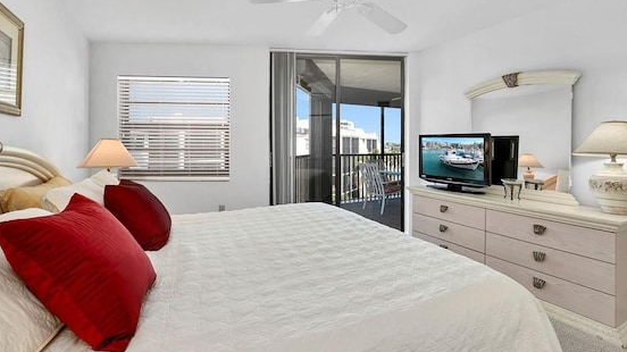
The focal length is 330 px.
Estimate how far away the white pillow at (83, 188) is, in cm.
170.6
